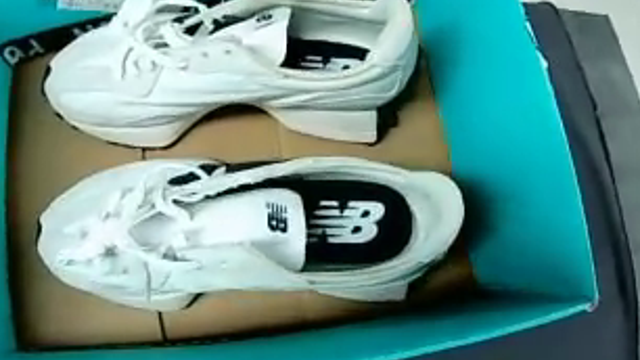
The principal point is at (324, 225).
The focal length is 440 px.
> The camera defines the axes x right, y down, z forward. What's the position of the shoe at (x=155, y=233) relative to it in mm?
(-105, 5, 248)
